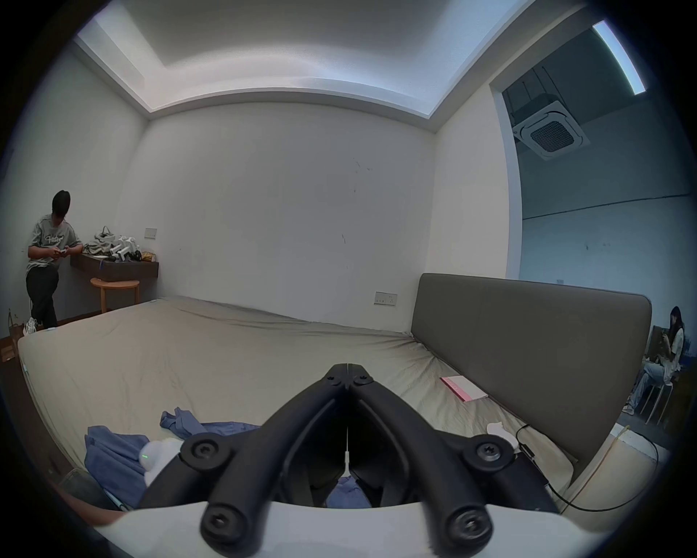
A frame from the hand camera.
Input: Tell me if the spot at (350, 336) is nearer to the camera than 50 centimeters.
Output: no
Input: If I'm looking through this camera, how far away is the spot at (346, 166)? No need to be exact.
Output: 147 centimeters
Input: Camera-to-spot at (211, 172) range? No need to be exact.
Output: 133 centimeters
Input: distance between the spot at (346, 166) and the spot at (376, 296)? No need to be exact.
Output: 105 centimeters
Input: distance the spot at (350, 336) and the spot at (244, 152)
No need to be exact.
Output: 168 centimeters
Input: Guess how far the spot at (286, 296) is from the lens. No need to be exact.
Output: 147 centimeters
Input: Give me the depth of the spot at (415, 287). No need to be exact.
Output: 159 centimeters
